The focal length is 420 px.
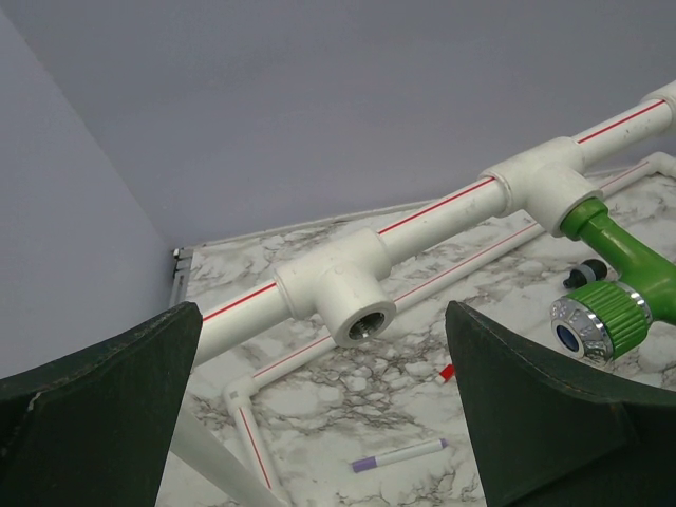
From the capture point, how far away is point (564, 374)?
0.081m

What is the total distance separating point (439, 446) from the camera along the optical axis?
52.1 cm

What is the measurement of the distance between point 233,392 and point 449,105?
0.562m

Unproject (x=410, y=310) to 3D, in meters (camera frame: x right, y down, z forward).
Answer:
(0.110, 0.082, 0.665)

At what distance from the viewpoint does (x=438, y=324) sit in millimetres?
641

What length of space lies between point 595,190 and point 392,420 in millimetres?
415

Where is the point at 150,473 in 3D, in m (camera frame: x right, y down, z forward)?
(-0.052, 0.058, 0.111)

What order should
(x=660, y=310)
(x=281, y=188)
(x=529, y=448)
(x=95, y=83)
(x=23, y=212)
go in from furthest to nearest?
(x=281, y=188)
(x=95, y=83)
(x=23, y=212)
(x=660, y=310)
(x=529, y=448)

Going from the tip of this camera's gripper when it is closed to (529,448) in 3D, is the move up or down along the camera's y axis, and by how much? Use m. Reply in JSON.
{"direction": "down", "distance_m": 0.020}

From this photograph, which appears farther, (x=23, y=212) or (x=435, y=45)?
(x=435, y=45)

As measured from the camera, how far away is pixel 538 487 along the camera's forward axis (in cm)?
8.1

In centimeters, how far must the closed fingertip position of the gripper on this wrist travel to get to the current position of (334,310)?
5.3

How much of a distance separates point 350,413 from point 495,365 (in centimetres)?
50.4

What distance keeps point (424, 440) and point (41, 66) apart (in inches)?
28.51

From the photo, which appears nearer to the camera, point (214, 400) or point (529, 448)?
point (529, 448)

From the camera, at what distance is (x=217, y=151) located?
70.6 centimetres

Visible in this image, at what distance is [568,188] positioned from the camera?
243mm

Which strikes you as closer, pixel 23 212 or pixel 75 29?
pixel 23 212

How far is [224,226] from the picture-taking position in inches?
32.92

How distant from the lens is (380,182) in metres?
0.794

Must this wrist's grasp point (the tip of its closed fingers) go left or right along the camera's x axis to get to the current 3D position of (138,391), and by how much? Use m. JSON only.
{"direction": "left", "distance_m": 0.045}

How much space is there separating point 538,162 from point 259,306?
19.2cm

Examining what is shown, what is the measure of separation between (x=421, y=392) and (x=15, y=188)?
1.875 feet

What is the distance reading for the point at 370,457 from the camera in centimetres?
52.3

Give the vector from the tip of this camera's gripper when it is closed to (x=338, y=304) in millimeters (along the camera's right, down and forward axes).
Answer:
(5, 3, 52)

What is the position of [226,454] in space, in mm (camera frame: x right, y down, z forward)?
(-83, 141, 295)

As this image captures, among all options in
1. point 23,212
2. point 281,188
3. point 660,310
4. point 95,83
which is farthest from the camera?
point 281,188
